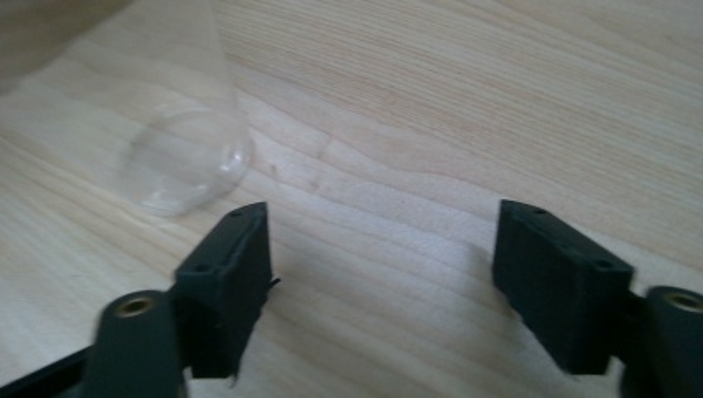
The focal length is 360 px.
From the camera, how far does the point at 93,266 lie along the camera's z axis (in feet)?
0.368

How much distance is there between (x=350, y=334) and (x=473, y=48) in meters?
0.126

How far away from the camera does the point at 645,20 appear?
158 millimetres

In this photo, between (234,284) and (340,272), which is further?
(340,272)

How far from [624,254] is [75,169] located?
18.7 cm

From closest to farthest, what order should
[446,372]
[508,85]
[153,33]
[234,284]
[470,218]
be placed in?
[234,284] < [446,372] < [470,218] < [508,85] < [153,33]

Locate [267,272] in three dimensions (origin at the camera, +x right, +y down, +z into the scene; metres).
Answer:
(-0.022, 0.019, 0.094)

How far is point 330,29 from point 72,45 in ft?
0.390

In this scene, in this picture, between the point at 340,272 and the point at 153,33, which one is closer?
the point at 340,272

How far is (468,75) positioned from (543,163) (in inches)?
1.87

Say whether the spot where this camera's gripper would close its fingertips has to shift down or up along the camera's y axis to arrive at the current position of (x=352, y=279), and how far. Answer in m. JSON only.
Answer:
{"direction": "down", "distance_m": 0.017}

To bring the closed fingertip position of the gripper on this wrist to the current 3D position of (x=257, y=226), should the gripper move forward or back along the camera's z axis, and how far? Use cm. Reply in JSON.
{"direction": "back", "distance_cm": 3.2}

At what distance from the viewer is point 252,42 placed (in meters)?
0.161

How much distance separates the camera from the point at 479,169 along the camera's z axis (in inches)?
4.89

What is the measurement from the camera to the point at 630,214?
114 mm

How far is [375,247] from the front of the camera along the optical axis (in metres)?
0.112

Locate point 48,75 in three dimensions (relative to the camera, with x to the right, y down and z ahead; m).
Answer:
(-0.132, -0.054, 0.156)

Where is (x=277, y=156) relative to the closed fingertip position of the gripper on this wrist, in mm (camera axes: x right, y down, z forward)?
(-35, -22, 18)

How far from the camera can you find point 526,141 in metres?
0.129

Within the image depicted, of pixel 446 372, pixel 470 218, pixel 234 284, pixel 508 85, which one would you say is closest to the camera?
pixel 234 284

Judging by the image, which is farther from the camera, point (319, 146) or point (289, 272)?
point (319, 146)

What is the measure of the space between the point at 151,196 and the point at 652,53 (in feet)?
0.666

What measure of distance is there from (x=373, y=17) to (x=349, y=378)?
0.493 feet

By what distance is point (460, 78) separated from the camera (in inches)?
5.72

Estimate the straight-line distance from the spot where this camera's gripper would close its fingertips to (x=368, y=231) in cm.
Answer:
0.6

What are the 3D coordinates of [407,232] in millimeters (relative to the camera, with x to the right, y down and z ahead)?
(18, 11, 114)

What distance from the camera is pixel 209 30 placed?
0.167m
